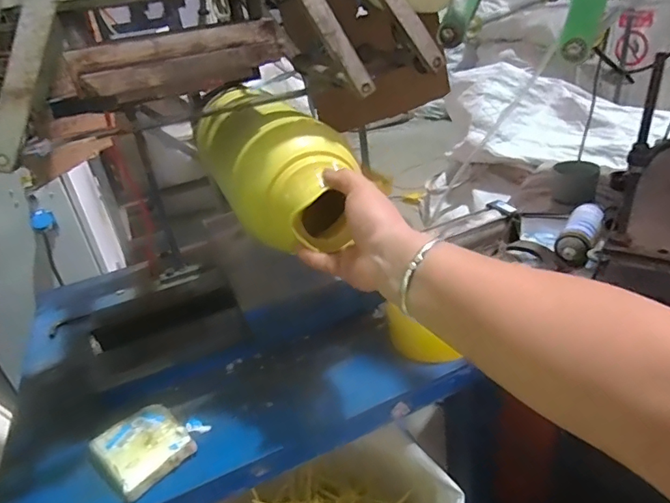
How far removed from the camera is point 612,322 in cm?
26.7

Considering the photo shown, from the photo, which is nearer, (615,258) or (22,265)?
(615,258)

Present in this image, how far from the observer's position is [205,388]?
62.1 centimetres

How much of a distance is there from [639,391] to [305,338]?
0.46 m

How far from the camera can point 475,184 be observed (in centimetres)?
160.2

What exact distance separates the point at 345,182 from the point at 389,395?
0.30 meters

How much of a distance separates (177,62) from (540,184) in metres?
0.98

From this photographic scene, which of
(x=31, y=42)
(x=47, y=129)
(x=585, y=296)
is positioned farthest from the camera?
(x=47, y=129)

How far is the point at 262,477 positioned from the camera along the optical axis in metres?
0.54

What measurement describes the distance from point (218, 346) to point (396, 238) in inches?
15.90

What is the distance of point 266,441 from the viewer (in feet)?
1.85

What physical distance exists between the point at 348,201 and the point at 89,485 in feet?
1.45

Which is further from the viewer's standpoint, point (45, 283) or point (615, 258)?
point (45, 283)

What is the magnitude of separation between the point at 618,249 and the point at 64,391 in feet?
2.56

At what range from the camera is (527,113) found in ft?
4.84

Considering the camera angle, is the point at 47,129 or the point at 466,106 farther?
the point at 466,106

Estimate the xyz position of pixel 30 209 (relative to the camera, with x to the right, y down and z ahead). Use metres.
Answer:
(-0.751, -0.104, 1.145)

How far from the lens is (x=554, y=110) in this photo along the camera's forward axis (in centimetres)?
146.3

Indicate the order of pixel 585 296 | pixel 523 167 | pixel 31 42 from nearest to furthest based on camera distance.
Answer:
pixel 585 296 → pixel 31 42 → pixel 523 167

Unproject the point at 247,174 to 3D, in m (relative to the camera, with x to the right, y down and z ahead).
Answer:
(-0.089, -0.078, 0.472)

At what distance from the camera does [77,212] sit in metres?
1.20

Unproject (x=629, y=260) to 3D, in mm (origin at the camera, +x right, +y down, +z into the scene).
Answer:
(393, 12, 621)

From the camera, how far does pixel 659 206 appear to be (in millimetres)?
709
